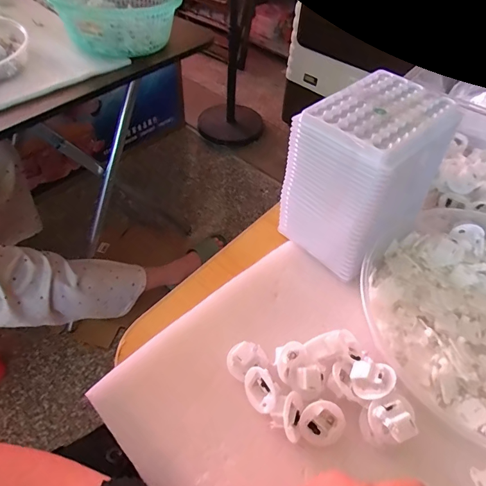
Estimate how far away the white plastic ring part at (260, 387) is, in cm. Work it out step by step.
Edge pixels: (250, 368), (271, 412)
Actual size ≈ 3.7 cm
Size in pixels = √((271 − 250)² + (412 − 368)²) = 49 px
Focal length ≈ 370 px
Depth = focal length × actual size ÷ size in pixels = 370 × 3.7 ÷ 49 = 27.9 cm
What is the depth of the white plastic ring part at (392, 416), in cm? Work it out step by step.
Edge pixels: (360, 431), (414, 411)
Actual size ≈ 4.0 cm
Size in pixels = √((414 − 360)² + (431 − 411)²) = 58 px
Depth = focal length × actual size ÷ size in pixels = 370 × 4.0 ÷ 58 = 25.5 cm
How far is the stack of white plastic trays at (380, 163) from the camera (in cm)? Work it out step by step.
Edge pixels: (397, 75), (315, 258)
Actual size ≈ 19.7 cm
Size in pixels = √((397 − 315)² + (258 − 75)²) = 201 px
Depth = focal length × actual size ÷ size in pixels = 370 × 19.7 ÷ 201 = 36.3 cm
